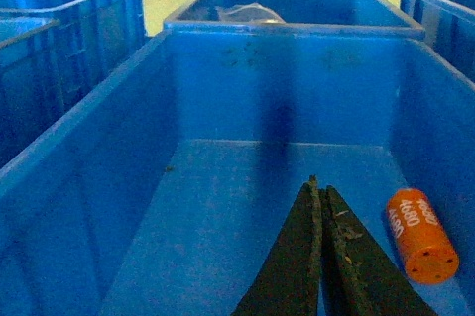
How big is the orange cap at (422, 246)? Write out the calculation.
Actual size: about 8.6 cm
Edge pixels: (396, 193), (441, 282)
Size in pixels = sqrt((441 - 396)^2 + (282 - 193)^2) = 100 px
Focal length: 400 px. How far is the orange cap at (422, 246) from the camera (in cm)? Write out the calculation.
Depth = focal length * actual size / size in pixels = 400 * 8.6 / 100 = 34.4 cm
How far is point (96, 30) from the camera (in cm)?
70.1
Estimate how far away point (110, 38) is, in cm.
76.0
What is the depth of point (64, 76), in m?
0.587
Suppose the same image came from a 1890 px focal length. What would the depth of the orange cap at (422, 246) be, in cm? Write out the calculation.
Depth = focal length * actual size / size in pixels = 1890 * 8.6 / 100 = 162.5 cm
